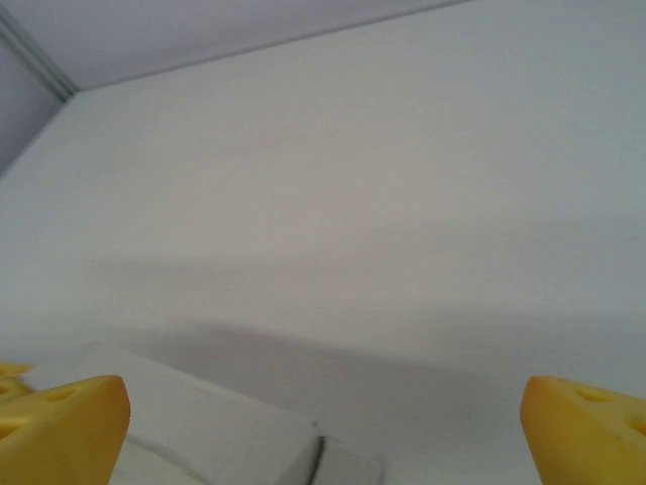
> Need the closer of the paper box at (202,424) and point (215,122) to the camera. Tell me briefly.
That's the paper box at (202,424).
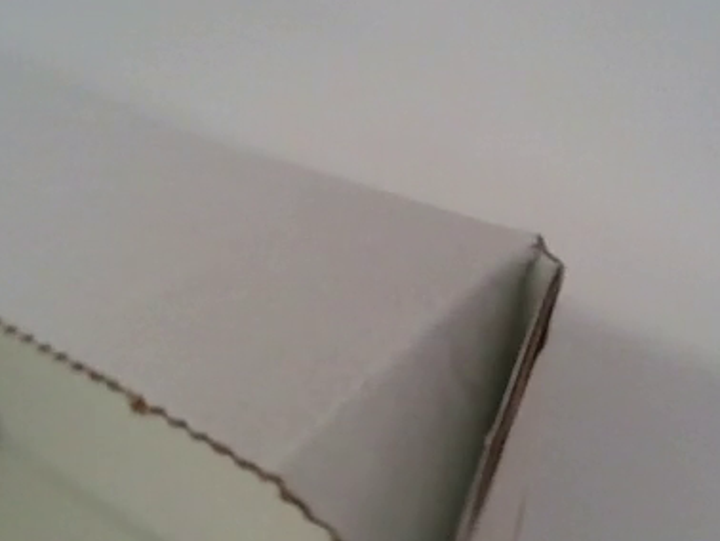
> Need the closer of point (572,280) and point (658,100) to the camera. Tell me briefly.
That's point (572,280).
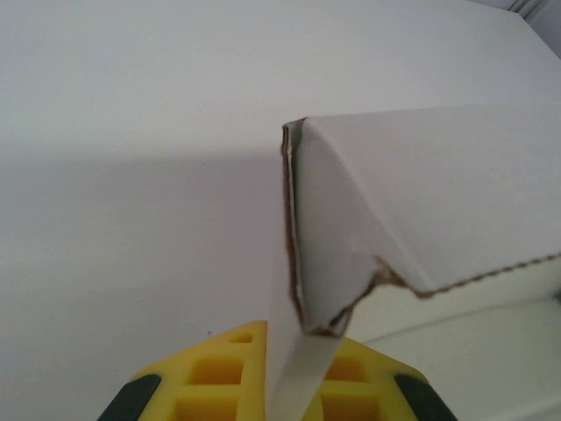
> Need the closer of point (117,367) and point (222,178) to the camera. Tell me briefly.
That's point (117,367).
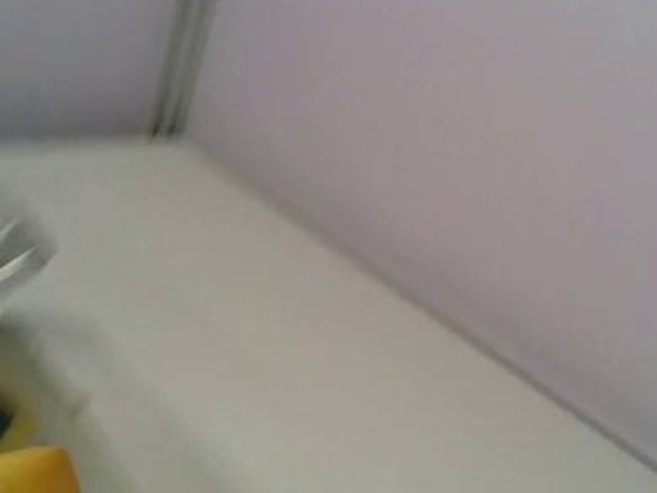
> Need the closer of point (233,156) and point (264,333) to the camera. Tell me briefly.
That's point (264,333).
